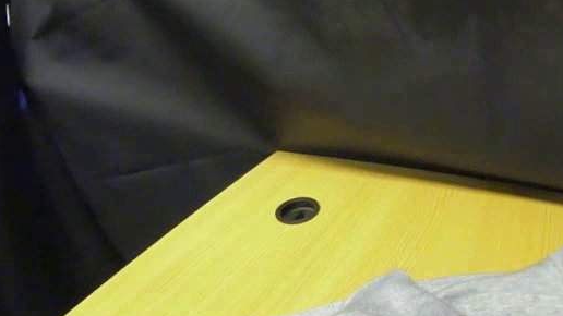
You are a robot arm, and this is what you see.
**Question:** Say the depth of the black cloth wall at (486, 56). Use cm. Roughly is fine.
**Answer:** Around 29 centimetres

**Question:** Say the depth of pixel (68, 13). Use cm. Roughly is fine.
**Answer:** Around 49 centimetres

**Question:** Say the depth of pixel (268, 244). Use cm. Roughly is fine.
**Answer:** Around 34 centimetres

